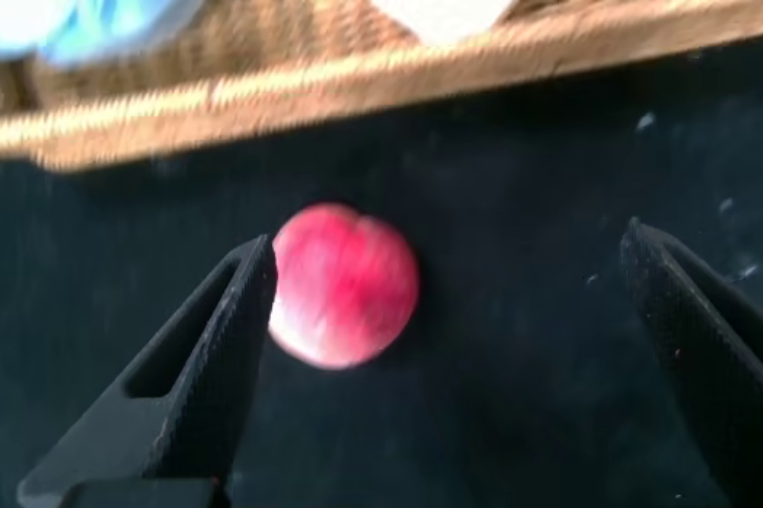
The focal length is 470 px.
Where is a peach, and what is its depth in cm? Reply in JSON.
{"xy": [342, 284], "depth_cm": 17.7}
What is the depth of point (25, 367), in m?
0.253
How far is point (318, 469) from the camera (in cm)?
25.6
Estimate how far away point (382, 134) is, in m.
0.234
